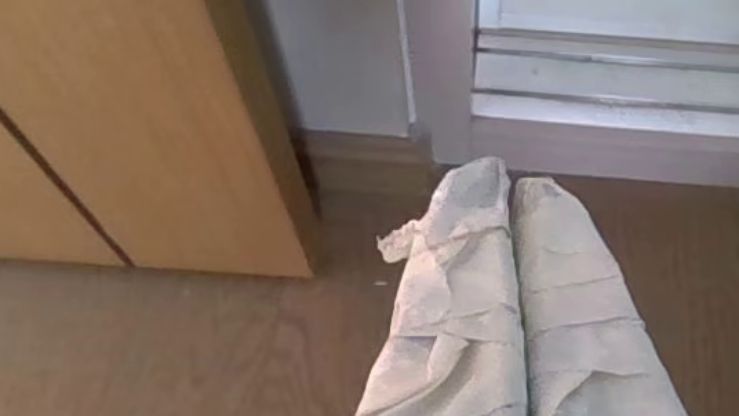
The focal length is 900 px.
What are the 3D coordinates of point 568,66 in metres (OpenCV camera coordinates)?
(0.162, -0.114, 0.730)

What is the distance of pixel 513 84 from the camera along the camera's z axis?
727mm

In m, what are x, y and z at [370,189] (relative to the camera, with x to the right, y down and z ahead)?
(0.001, -0.015, 0.757)

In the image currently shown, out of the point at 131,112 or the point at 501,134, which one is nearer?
the point at 131,112

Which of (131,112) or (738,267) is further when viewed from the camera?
(738,267)

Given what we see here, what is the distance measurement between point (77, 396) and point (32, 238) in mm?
123

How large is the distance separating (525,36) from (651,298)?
0.237 meters

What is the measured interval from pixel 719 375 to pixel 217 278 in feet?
1.307

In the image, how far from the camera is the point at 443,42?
0.617m

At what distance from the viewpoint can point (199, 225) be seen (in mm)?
629

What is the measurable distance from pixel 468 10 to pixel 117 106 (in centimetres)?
23.0

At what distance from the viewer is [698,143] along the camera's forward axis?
710mm

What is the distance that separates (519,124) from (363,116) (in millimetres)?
128

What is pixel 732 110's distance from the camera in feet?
2.308

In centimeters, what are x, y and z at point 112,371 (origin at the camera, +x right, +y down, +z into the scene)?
(-19.6, 12.5, 69.6)

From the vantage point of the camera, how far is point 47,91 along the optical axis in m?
0.489

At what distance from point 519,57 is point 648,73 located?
0.105 m

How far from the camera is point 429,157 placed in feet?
2.417

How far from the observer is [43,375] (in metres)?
0.697

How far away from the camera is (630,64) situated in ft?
2.385
